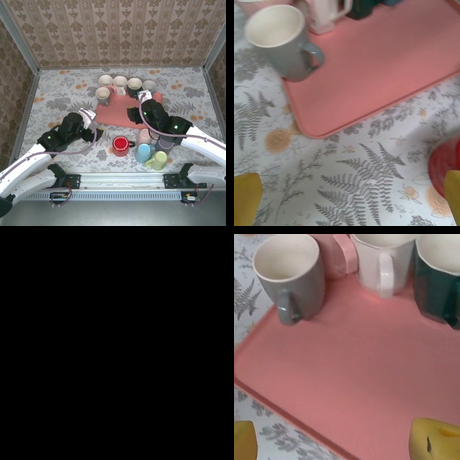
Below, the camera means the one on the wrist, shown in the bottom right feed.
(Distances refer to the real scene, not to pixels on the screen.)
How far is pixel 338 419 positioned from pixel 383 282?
161mm

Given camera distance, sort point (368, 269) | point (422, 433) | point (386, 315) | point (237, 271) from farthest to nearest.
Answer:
point (237, 271), point (386, 315), point (368, 269), point (422, 433)

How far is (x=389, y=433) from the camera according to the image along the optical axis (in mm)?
342

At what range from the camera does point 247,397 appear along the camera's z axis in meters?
0.379

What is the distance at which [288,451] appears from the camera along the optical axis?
34.5cm

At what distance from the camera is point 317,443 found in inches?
13.59

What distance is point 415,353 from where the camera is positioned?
1.259 feet

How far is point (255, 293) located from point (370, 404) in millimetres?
243

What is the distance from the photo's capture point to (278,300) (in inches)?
13.04

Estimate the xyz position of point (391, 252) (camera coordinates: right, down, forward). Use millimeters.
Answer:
(49, -103, 328)

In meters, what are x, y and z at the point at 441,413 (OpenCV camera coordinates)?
(0.103, 0.072, 0.348)

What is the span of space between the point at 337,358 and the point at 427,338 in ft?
0.385

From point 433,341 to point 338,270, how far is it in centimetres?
15.7

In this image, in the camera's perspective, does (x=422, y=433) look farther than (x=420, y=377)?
No

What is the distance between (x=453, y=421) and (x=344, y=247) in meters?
0.228

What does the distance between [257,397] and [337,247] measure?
0.207 meters

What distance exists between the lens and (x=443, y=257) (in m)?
0.351

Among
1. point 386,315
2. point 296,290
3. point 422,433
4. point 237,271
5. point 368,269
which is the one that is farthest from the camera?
point 237,271

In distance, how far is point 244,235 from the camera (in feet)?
1.717

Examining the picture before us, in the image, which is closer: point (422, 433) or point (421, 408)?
point (422, 433)

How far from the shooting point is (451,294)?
1.065 feet

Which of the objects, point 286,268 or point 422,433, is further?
point 286,268

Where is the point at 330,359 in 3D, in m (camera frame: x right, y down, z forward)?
(-0.022, 0.016, 0.390)
